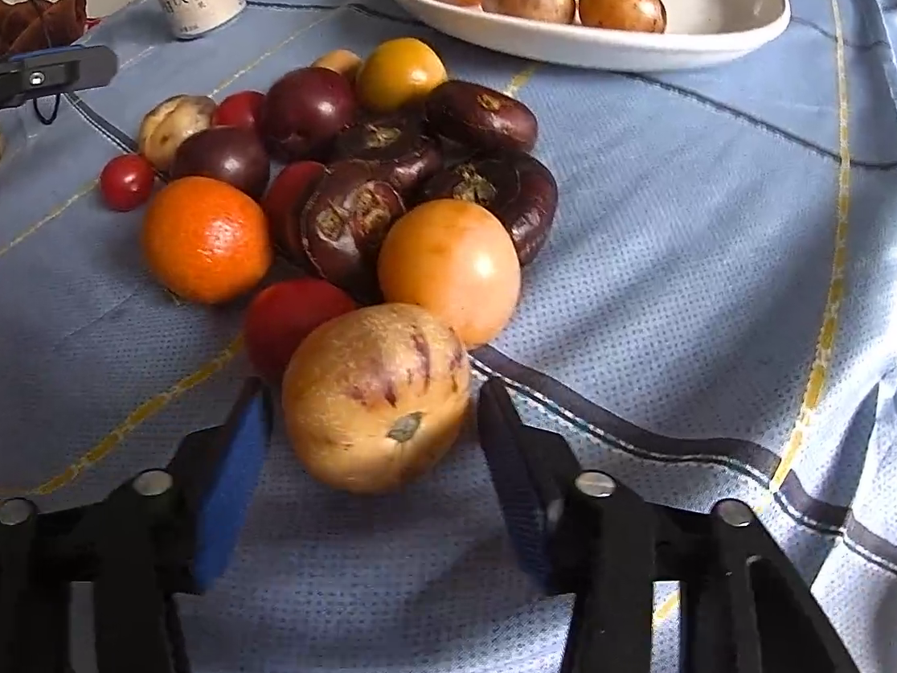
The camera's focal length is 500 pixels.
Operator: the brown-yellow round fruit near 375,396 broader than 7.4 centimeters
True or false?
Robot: false
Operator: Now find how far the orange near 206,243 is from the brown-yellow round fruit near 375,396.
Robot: 7.5 centimeters
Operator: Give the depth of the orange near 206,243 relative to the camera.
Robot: 14.0 centimeters
